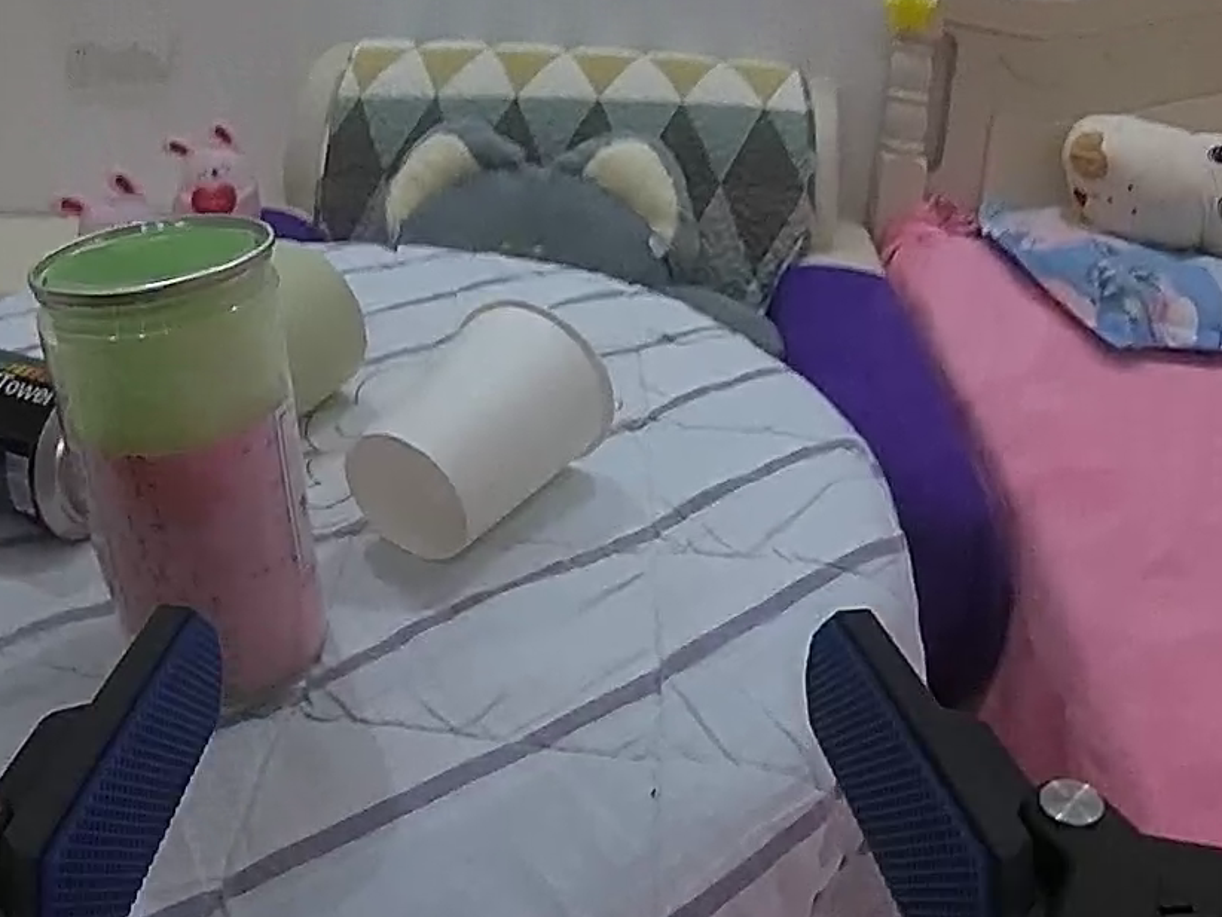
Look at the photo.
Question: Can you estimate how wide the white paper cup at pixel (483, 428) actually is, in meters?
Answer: 0.060 m

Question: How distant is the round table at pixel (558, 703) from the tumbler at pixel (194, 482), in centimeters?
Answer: 12.0 cm

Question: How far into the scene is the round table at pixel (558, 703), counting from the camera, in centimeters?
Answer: 25.5 cm

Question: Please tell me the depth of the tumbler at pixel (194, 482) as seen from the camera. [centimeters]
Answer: 22.4 cm

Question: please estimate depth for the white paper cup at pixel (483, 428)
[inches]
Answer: 12.2 in

